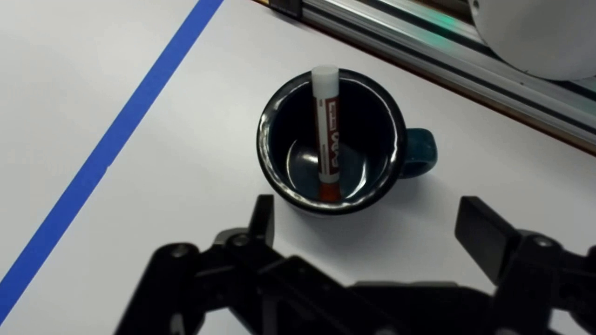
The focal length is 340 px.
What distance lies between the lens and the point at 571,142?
31.9 cm

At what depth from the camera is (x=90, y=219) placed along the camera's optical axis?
32.1cm

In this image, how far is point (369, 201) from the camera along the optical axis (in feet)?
0.719

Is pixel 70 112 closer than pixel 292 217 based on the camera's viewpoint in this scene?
No

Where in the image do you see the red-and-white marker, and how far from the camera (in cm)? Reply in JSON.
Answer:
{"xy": [328, 135], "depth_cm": 25.0}

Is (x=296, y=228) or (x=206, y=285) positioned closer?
(x=206, y=285)

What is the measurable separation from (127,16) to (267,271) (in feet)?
1.242

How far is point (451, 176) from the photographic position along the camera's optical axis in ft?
1.042

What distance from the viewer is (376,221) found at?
1.021 ft

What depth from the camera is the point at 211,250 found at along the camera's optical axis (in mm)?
119

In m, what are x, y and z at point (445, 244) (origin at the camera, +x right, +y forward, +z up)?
(0.130, 0.304, -0.068)

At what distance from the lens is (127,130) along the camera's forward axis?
0.339 metres

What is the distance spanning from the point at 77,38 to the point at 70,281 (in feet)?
0.817

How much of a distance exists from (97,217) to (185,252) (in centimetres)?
26.5

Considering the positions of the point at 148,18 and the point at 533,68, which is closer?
the point at 533,68

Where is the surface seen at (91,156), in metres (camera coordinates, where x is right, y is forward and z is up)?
(-0.203, 0.335, 0.012)

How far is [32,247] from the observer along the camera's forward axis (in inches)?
12.49

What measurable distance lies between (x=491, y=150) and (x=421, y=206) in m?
0.086
